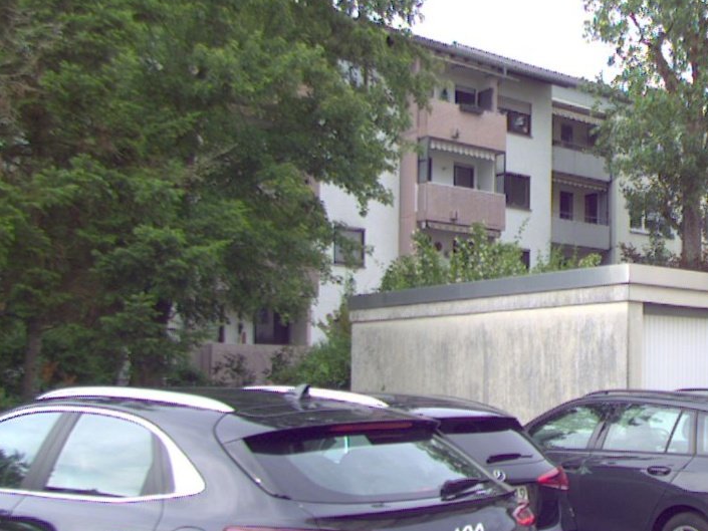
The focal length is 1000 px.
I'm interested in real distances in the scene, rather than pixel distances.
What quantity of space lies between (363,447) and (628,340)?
6.62 metres

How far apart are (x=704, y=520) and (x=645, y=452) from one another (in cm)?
81

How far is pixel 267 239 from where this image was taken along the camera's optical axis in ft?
59.1

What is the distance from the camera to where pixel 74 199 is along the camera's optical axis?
13773mm

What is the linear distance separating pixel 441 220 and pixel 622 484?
26.2 m

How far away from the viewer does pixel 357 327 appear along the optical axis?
50.0ft

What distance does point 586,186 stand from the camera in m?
41.9

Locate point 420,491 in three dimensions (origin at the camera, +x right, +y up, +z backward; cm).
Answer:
(28, -91, -413)

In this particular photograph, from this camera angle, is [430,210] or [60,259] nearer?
[60,259]

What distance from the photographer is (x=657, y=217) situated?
3514 cm

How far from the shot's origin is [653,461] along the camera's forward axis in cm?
726

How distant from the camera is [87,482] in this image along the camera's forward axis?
478cm

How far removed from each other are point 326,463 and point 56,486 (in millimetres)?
1234

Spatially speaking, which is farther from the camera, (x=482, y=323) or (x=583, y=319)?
(x=482, y=323)

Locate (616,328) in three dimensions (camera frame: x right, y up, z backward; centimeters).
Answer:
(289, -65, -1068)

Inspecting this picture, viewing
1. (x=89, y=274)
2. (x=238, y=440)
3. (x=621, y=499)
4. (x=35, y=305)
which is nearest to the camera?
(x=238, y=440)

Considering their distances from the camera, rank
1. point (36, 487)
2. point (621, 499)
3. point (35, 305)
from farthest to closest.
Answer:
1. point (35, 305)
2. point (621, 499)
3. point (36, 487)

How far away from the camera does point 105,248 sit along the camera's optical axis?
519 inches

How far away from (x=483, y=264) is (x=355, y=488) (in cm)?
1283

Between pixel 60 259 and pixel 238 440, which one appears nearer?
pixel 238 440

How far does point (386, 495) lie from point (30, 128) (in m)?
10.7

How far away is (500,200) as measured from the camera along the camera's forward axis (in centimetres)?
3471

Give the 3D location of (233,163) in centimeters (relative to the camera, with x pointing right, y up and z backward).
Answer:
(-208, 174, -1892)
